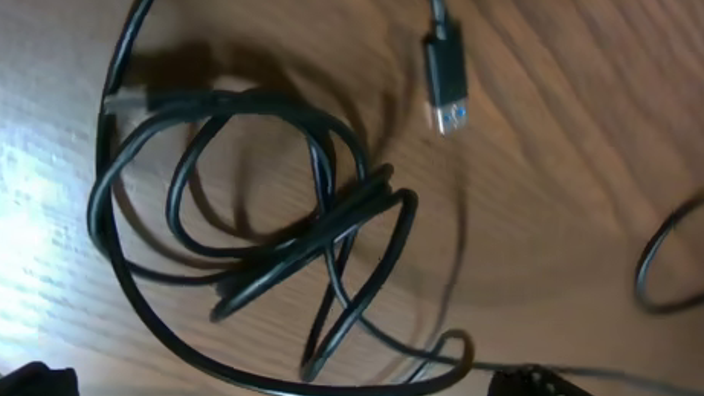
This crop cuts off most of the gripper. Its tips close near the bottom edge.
Is the coil near x=251, y=233 less than 0.3 meters from where the fingers end? (yes/no)
Yes.
